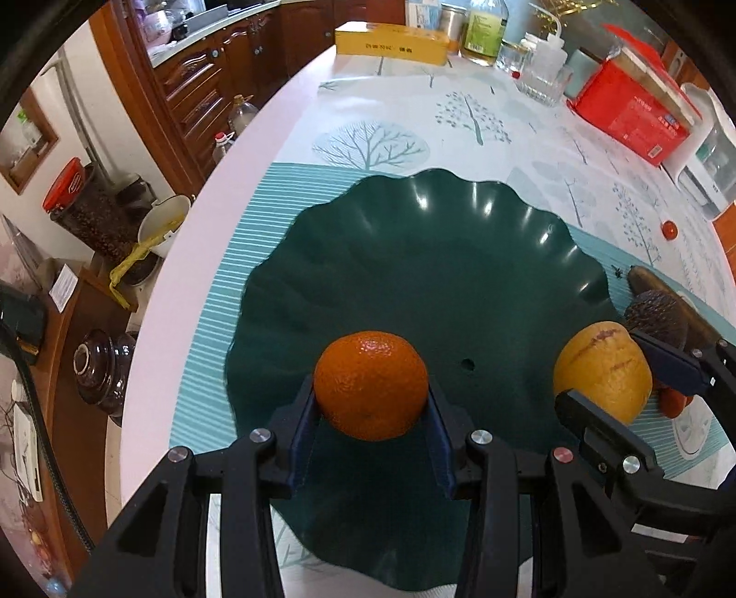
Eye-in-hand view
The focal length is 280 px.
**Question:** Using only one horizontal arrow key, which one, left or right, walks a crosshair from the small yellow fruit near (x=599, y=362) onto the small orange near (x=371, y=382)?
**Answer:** left

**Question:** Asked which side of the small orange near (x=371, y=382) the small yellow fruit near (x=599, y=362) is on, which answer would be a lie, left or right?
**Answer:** left

